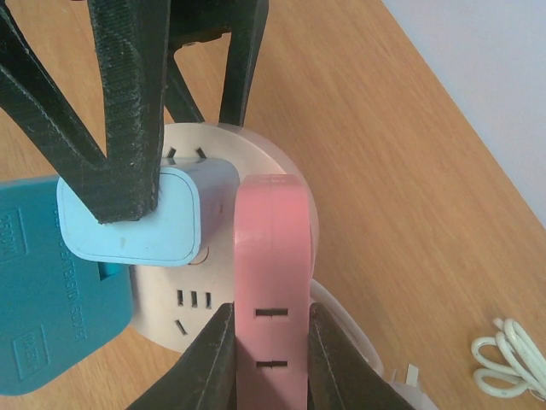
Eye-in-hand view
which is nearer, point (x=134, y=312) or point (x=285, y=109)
point (x=134, y=312)

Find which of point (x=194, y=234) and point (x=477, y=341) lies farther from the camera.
point (x=477, y=341)

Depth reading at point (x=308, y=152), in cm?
35.8 cm

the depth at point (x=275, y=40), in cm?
41.3 cm

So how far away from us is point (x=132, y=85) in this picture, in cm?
7.5 cm

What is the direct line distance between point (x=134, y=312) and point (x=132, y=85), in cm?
10.5 cm

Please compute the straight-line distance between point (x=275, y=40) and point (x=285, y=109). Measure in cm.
10.6 cm

